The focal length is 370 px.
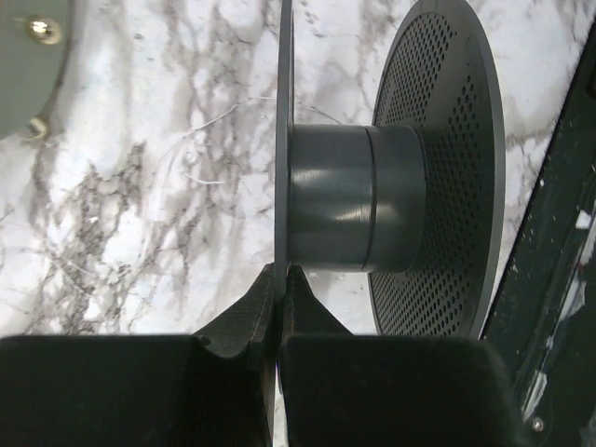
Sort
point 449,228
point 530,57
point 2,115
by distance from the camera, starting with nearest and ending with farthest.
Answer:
point 449,228, point 2,115, point 530,57

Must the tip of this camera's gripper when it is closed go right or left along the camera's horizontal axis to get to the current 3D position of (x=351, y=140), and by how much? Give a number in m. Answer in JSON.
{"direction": "right", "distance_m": 0.029}

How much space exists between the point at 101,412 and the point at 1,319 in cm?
44.1

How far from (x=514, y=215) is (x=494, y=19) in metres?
0.20

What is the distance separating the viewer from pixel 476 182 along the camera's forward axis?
117mm

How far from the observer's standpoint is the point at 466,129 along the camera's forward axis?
12.5cm

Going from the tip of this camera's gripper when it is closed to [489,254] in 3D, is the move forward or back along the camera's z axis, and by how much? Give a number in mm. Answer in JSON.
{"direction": "back", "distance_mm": 39}

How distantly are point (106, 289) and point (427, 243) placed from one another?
32.4cm

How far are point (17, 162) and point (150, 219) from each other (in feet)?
0.48

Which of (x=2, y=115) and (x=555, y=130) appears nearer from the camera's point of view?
(x=2, y=115)

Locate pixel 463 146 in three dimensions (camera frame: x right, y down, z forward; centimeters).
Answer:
(5.7, -2.8, 12.6)

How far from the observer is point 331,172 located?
154mm

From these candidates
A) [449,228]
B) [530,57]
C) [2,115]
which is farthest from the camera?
[530,57]

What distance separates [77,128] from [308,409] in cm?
41.2

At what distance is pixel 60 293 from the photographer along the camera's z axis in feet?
1.18

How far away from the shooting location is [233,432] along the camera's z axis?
6.2cm

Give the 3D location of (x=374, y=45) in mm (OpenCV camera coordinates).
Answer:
(73, -180, 357)

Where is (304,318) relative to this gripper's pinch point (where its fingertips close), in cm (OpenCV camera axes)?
(0.8, 0.3, -6.0)

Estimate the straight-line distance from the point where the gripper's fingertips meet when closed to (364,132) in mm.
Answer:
72

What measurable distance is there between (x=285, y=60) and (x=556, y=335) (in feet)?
1.27

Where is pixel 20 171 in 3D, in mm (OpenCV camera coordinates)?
(-280, -56, 359)

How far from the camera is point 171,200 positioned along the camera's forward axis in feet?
1.18

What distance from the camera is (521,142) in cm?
35.7

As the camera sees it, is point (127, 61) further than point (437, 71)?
Yes

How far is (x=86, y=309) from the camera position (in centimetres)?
35.9

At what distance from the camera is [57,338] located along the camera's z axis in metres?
0.03
